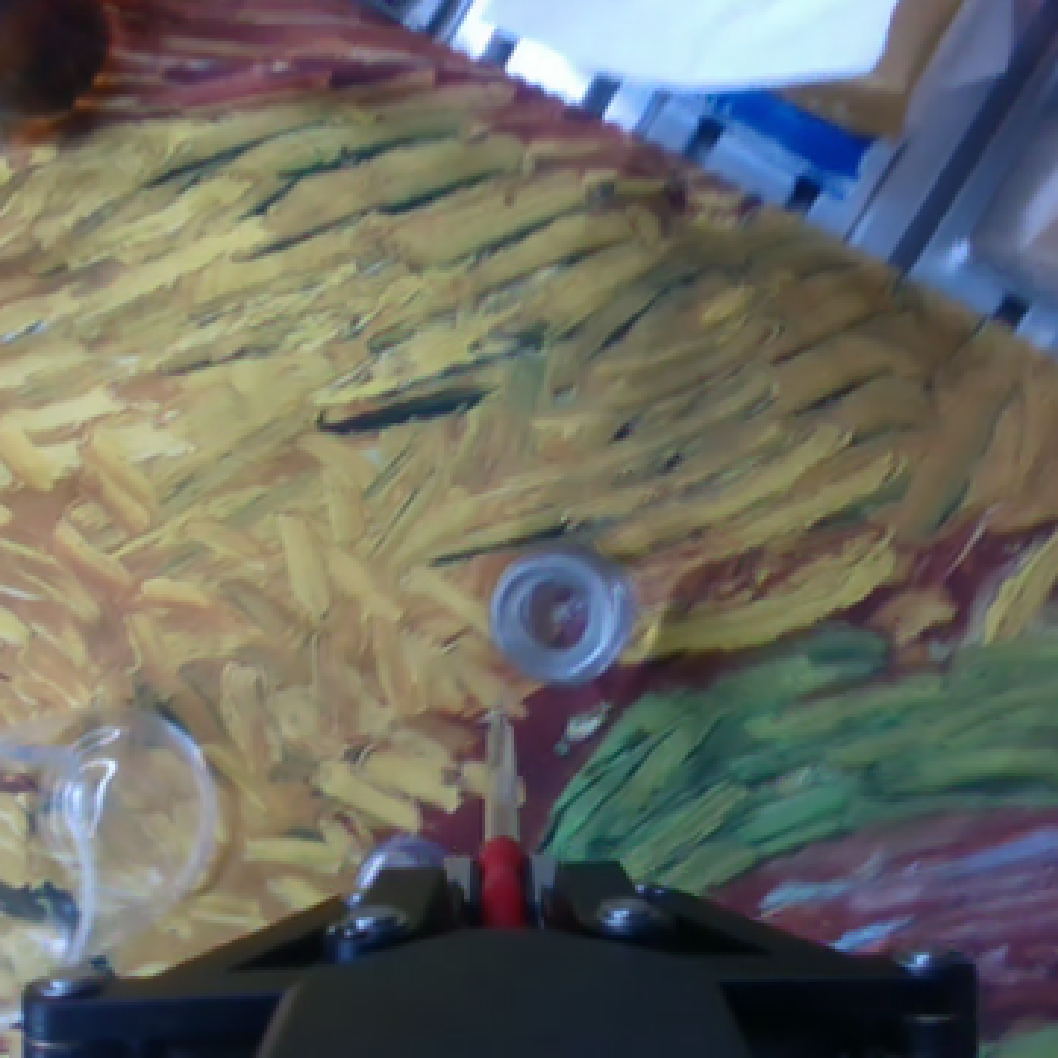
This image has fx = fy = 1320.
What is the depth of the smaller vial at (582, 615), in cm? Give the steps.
Physical size ≈ 4.3 cm
Opposite edges: (492, 615), (633, 615)
Size in the image = 633 - 492 = 141 px
Depth = focal length × physical size / size in the image = 1320 × 4.3 / 141 = 40.3 cm
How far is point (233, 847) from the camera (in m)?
0.477
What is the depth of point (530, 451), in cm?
46.6
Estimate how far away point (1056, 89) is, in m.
0.446
